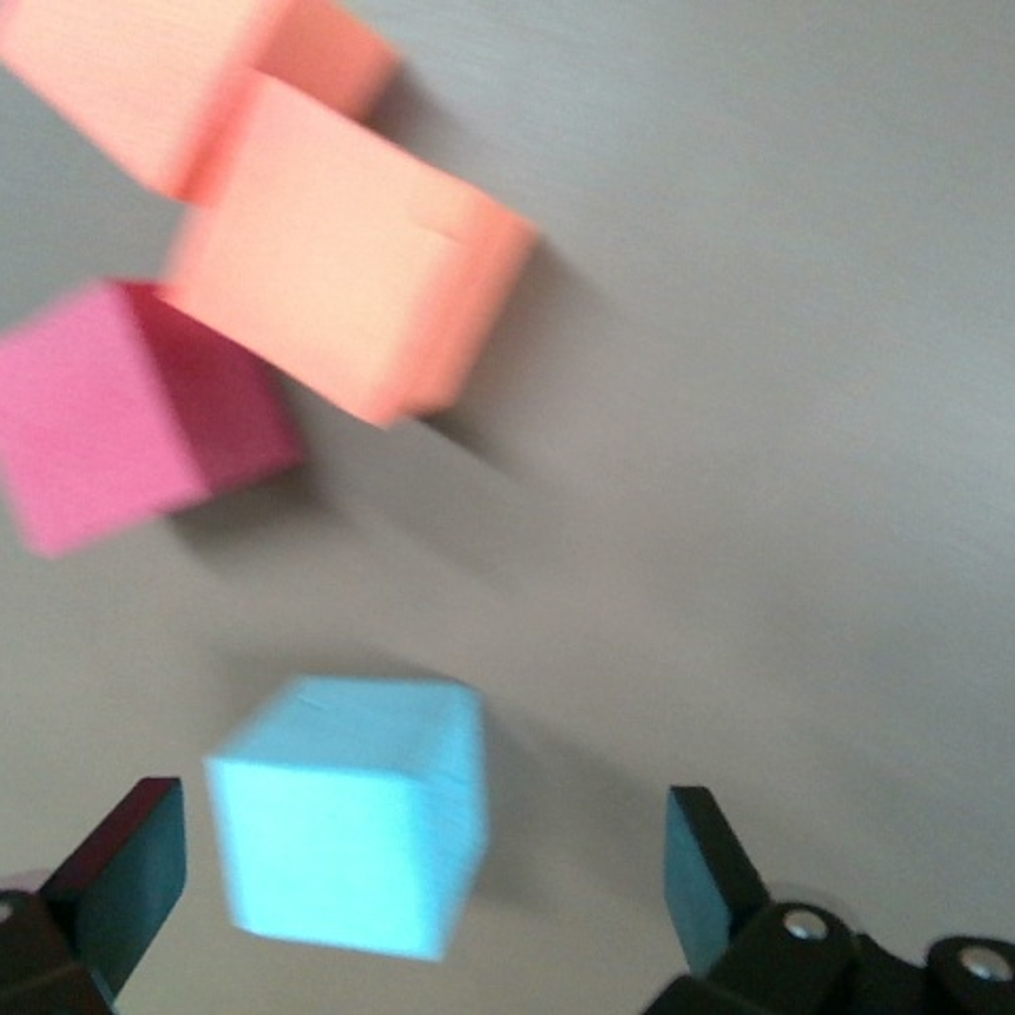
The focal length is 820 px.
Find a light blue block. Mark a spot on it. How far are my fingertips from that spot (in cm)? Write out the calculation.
Where the fingertips would meet: pixel (426, 826), depth ≈ 16.4 cm
Light blue block: pixel (354, 815), depth ≈ 22.5 cm
Ahead = object depth − fingertip depth = 22.5 − 16.4 = 6.1 cm
Right of the fingertips ≈ -2.4 cm
Down from the fingertips ≈ 2.0 cm
Straight-line distance = √(ahead² + right² + down²) = √(6.1² + (-2.4)² + 2.0²) = 6.9 cm
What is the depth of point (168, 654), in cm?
30.2
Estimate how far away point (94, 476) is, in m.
0.223
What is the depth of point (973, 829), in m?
0.246
